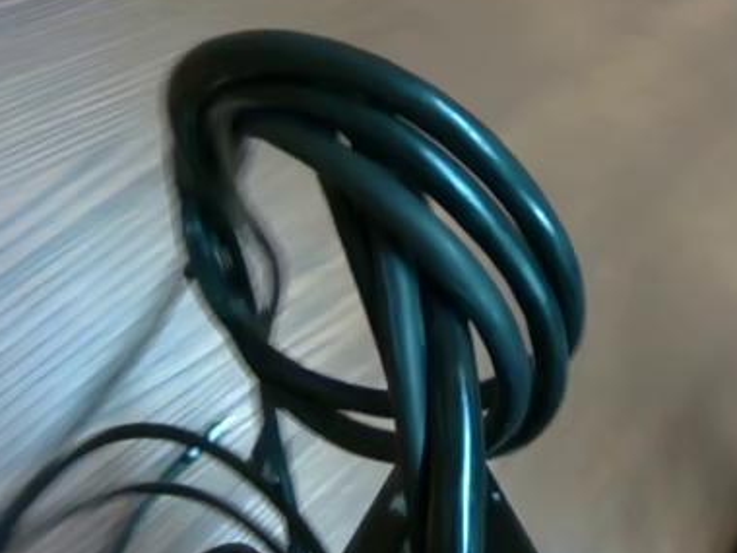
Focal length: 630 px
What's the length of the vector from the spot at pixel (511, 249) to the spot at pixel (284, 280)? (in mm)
about 320 millimetres

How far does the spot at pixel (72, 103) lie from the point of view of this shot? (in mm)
about 374 millimetres

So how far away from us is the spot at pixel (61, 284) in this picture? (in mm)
about 346 millimetres

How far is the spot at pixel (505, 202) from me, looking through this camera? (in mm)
about 75 millimetres

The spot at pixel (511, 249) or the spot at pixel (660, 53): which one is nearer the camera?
the spot at pixel (511, 249)

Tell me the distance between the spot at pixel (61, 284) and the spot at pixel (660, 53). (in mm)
about 566 millimetres

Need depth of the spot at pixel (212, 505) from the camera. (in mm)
about 340 millimetres

